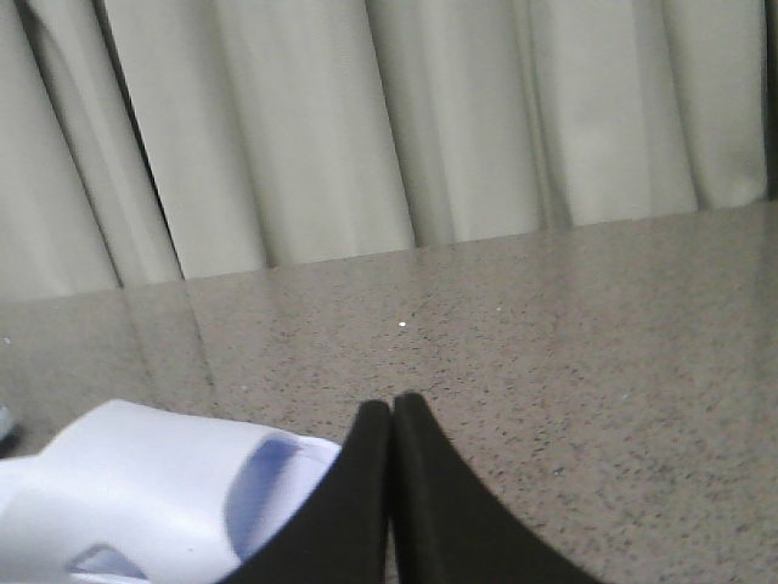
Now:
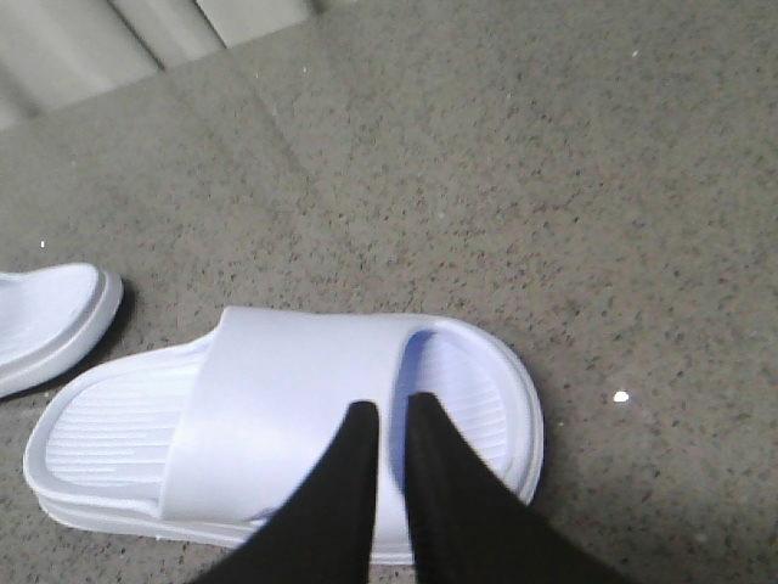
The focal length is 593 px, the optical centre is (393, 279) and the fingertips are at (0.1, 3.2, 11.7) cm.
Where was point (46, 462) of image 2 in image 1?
out of view
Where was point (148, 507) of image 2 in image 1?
out of view
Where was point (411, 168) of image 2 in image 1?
[316, 362]
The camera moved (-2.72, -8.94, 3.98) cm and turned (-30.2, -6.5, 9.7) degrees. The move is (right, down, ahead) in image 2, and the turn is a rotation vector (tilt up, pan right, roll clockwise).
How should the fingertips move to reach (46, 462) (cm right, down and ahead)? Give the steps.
Match in image 1: out of view, so can't triangulate
Depth by eye ≈ 27.8 cm
Right of the camera ≈ -16.1 cm
Down from the camera ≈ 8.5 cm
From the fingertips = (right, down, depth) − fingertips = (-16.1, 8.5, 27.8) − (0.1, 3.2, 11.7) = (-16.2, 5.3, 16.1) cm
Between the fingers? no
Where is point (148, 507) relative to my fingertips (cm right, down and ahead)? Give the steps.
Match in image 1: out of view, so can't triangulate
Depth by eye ≈ 23.3 cm
Right of the camera = (x − centre x) × depth / focal length = (148 − 393) × 23.3 / 593 = -9.6 cm
Down from the camera = (y − centre y) × depth / focal length = (507 − 279) × 23.3 / 593 = 9.0 cm
From the fingertips = (right, down, depth) − fingertips = (-9.6, 9.0, 23.3) − (0.1, 3.2, 11.7) = (-9.7, 5.8, 11.6) cm
Between the fingers? no
